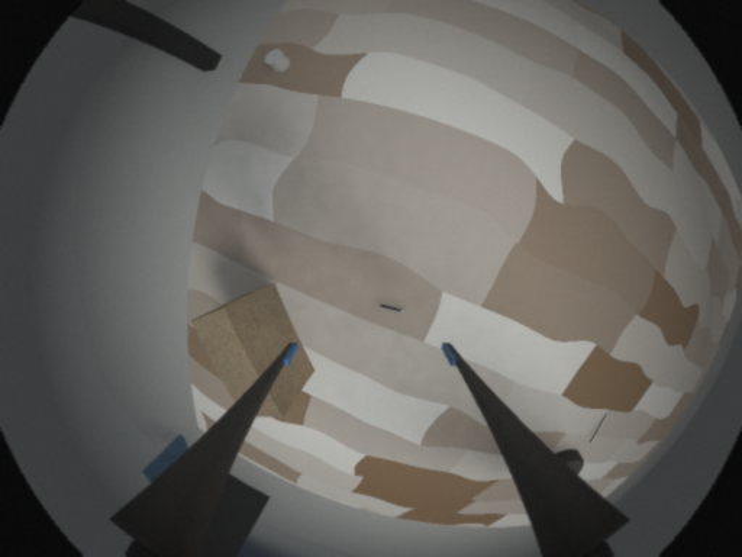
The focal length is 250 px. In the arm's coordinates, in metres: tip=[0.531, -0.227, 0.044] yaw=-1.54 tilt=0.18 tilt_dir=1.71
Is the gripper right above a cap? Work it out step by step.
Cap: pixel (277, 61)
Going straight down, the gripper lands at: (383, 309)
Error right in the picture ≈ -0.089 m
Error up in the picture ≈ 0.210 m
Picture right, in the arm's axes = (cos(yaw), sin(yaw)) = (cos(-1.54), sin(-1.54)) = (0.031, -1.000)
Picture up, in the arm's axes = (-sin(yaw), cos(yaw)) = (1.000, 0.031)
Move = error right × picture right + error up × picture up = -0.089 × (0.031, -1.000) + 0.210 × (1.000, 0.031) = (0.207, 0.096) m
Target = tip + move = (0.531, -0.227) + (0.207, 0.096) = (0.738, -0.131) m
Distance to move = √(0.207² + 0.096²) = 0.228 m
Lined up (within 0.02 m)? 0.228 ≥ 0.02, so no
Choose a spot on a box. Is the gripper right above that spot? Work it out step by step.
Box: pixel (254, 345)
Going straight down, the gripper lands at: (383, 309)
Error right in the picture ≈ -0.081 m
Error up in the picture ≈ -0.013 m
Picture right, in the arm's axes = (cos(yaw), sin(yaw)) = (cos(-1.54), sin(-1.54)) = (0.031, -1.000)
Picture up, in the arm's axes = (-sin(yaw), cos(yaw)) = (1.000, 0.031)
Move = error right × picture right + error up × picture up = -0.081 × (0.031, -1.000) + (-0.013) × (1.000, 0.031) = (-0.016, 0.081) m
Target = tip + move = (0.531, -0.227) + (-0.016, 0.081) = (0.515, -0.146) m
Distance to move = √((-0.016)² + 0.081²) = 0.083 m
Lined up (within 0.02 m)? 0.083 ≥ 0.02, so no
